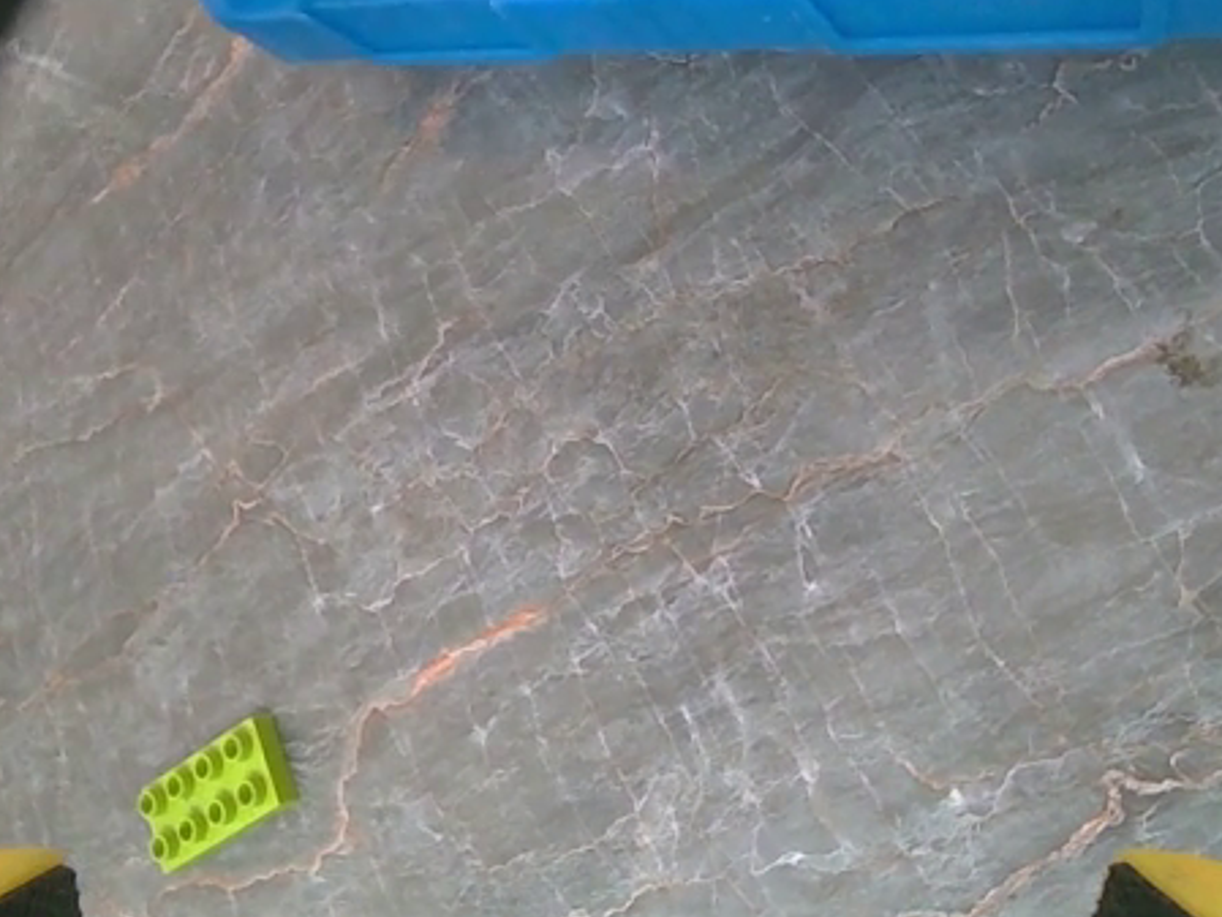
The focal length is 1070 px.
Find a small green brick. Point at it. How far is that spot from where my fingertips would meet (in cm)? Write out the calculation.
Where the fingertips would meet: at (584, 897), depth ≈ 9.3 cm
Small green brick: at (202, 804), depth ≈ 36.3 cm
Forward = object depth - fingertip depth = 36.3 - 9.3 = 27.0 cm
Right of the fingertips ≈ -13.0 cm
Down from the fingertips ≈ 7.0 cm
Total distance = √(forward² + right² + down²) = √(27.0² + (-13.0)² + 7.0²) = 30.8 cm
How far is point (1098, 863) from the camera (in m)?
0.228
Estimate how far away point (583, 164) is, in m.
0.318
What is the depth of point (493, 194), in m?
0.335
